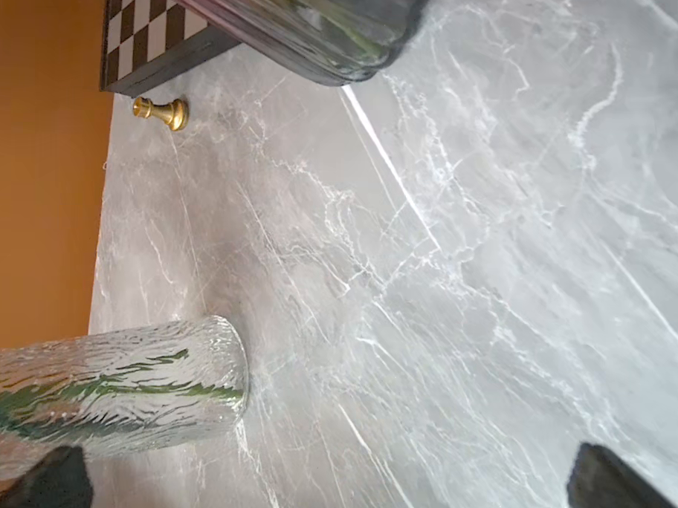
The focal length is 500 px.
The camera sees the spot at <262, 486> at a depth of 15 inches.
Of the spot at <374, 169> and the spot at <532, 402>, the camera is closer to the spot at <532, 402>.
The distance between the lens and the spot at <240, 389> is 15 inches.
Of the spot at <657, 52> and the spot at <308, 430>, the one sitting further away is the spot at <308, 430>.
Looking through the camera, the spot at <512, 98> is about 9 inches away.
